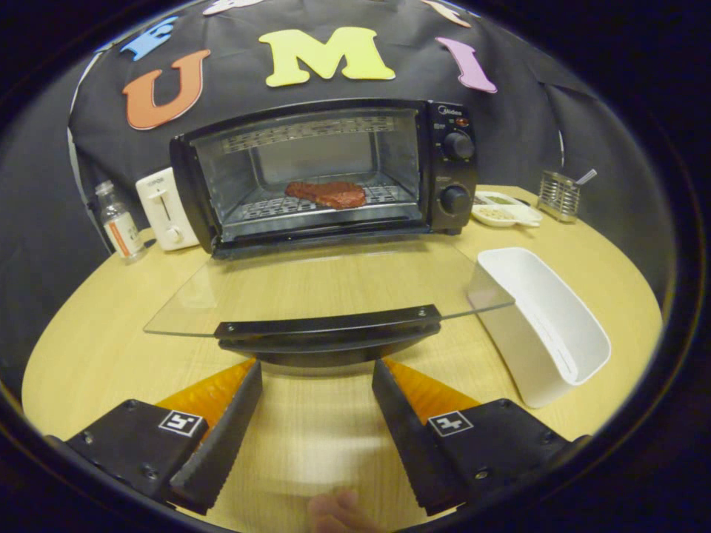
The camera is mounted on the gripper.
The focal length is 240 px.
From where the picture was taken, the black toaster oven seen at <455, 170> is about 9.4 inches away.
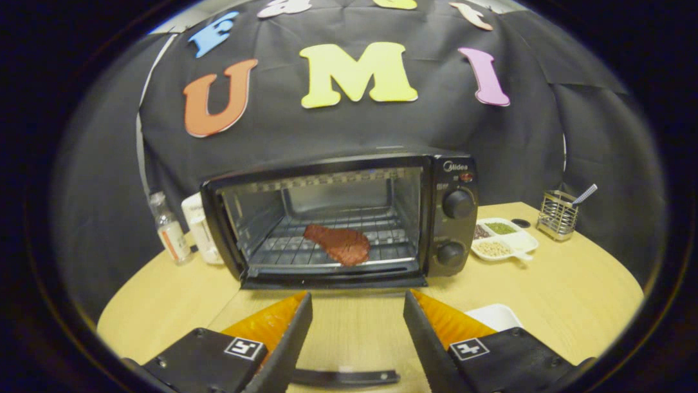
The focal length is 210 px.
From where the picture was taken, the black toaster oven seen at <343, 220> is about 16.7 inches away.
